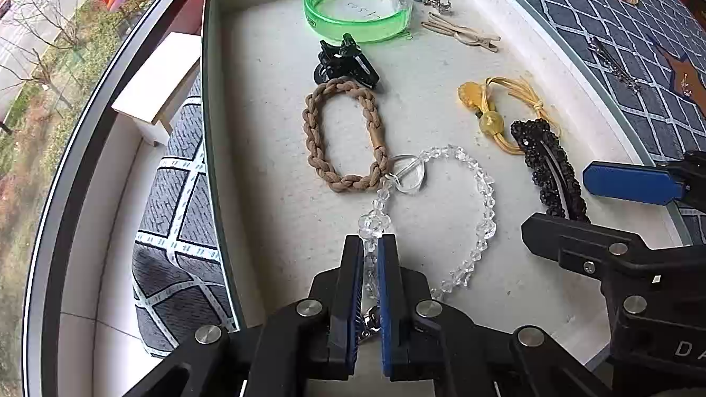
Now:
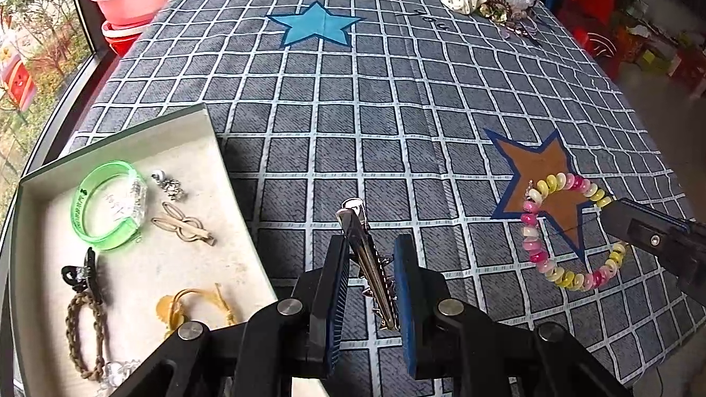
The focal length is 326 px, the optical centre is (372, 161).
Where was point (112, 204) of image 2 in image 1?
[358, 9]
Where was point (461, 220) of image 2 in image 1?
[655, 84]
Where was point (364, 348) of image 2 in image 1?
hidden
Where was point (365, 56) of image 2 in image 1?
out of view
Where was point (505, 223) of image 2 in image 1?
[677, 97]
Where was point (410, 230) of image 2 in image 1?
[628, 80]
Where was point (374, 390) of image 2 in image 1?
hidden
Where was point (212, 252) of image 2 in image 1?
[498, 57]
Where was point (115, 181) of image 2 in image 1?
out of view
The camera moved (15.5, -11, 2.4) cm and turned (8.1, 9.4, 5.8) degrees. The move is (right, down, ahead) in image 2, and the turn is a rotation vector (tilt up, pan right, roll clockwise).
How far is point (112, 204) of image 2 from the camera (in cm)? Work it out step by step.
Match in image 1: (358, 9)
Lens distortion: too large to triangulate
Depth ≈ 20.1 cm
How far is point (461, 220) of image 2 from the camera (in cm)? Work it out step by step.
Match in image 1: (655, 84)
Lens distortion: too large to triangulate
Depth ≈ 24.6 cm
